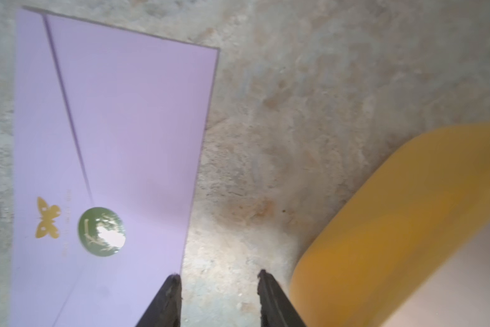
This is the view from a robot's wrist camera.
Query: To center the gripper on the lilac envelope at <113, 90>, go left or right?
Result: left
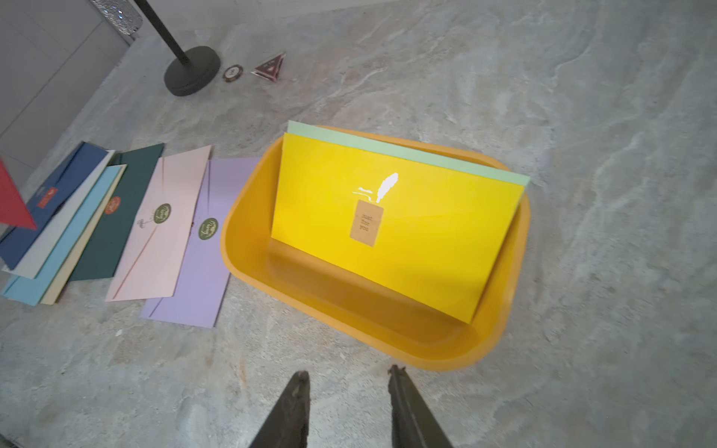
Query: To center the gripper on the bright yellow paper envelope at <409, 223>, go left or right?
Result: right
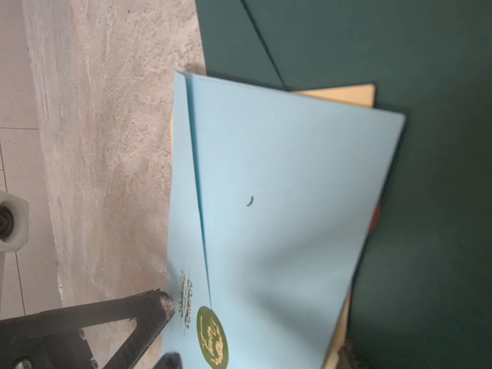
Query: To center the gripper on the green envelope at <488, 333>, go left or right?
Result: right
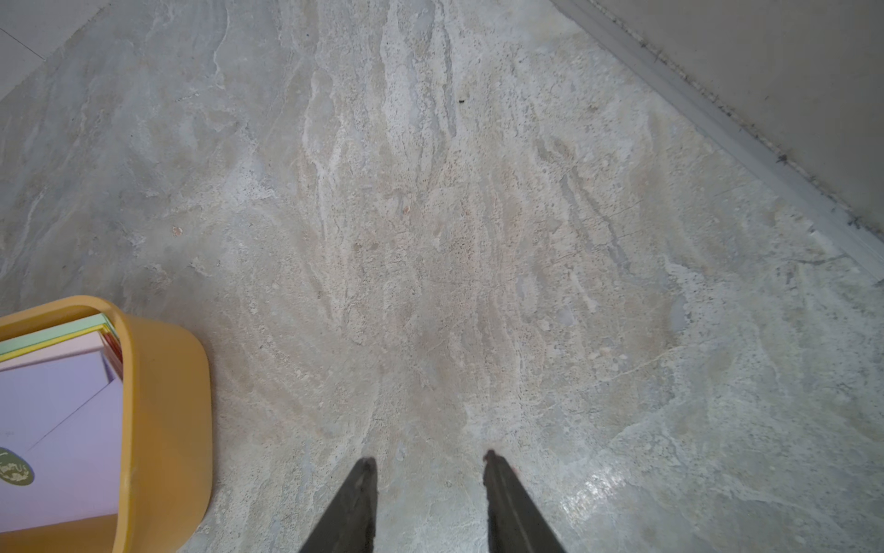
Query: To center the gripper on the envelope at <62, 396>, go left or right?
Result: left
